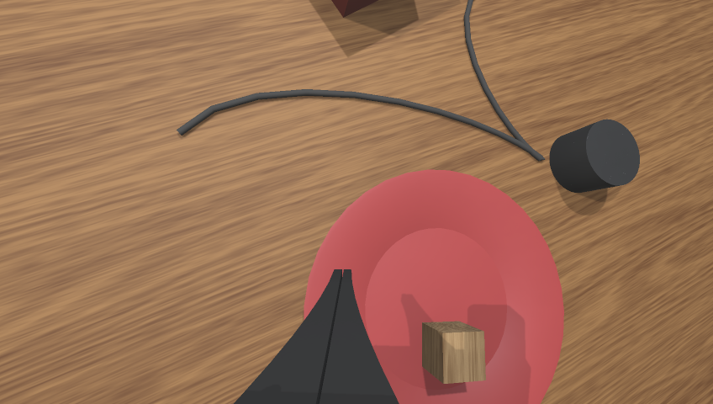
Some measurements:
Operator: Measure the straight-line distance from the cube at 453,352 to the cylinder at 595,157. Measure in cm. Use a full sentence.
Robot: The vector from the cube at 453,352 to the cylinder at 595,157 has a length of 19.2 centimetres.
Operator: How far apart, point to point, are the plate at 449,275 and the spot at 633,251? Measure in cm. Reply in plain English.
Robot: Straight-line distance, the plate at 449,275 to the spot at 633,251: 19.5 centimetres.
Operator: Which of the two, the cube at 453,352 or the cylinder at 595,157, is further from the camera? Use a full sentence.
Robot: Checking the cube at 453,352 against the cylinder at 595,157, the farther from the camera turns out to be the cylinder.
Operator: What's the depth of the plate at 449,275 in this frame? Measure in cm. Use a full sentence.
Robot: From where the picture was taken, the plate at 449,275 is about 24.9 centimetres away.
